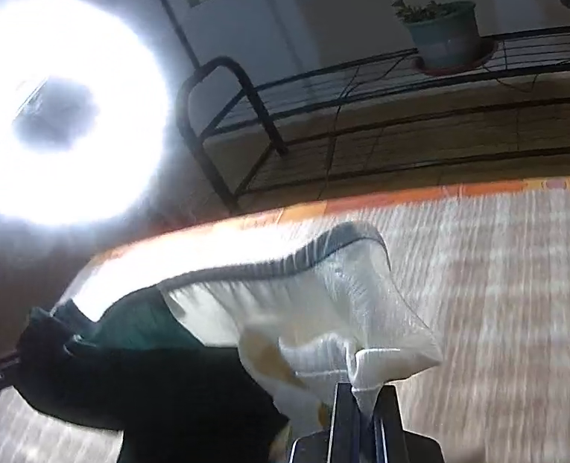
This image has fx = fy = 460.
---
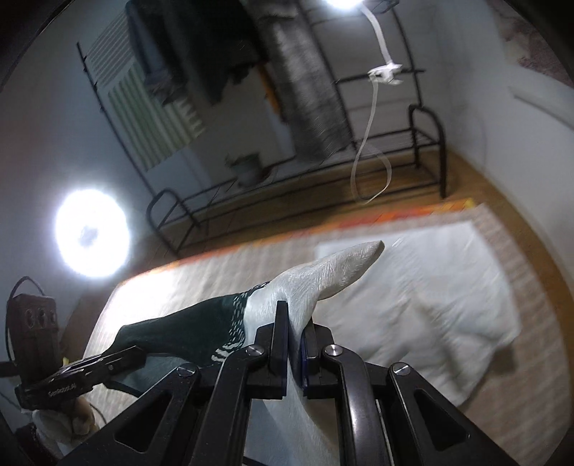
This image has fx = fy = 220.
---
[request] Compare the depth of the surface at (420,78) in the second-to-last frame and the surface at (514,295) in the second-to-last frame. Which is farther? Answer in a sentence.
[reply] Between the surface at (420,78) in the second-to-last frame and the surface at (514,295) in the second-to-last frame, the greater distance from the camera belongs to the surface at (420,78) in the second-to-last frame.
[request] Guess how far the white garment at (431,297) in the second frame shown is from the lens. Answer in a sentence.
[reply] The white garment at (431,297) in the second frame shown sits 19.5 centimeters from the camera.
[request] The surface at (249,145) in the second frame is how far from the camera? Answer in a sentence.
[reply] The surface at (249,145) in the second frame lies at roughly 119.0 centimeters from the camera.
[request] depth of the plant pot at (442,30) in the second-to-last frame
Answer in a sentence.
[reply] The plant pot at (442,30) in the second-to-last frame sits 76.7 centimeters from the camera.
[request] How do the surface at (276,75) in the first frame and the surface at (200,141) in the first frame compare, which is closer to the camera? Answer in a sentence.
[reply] Depth-wise, of the surface at (276,75) in the first frame and the surface at (200,141) in the first frame, the nearer is the surface at (200,141) in the first frame.
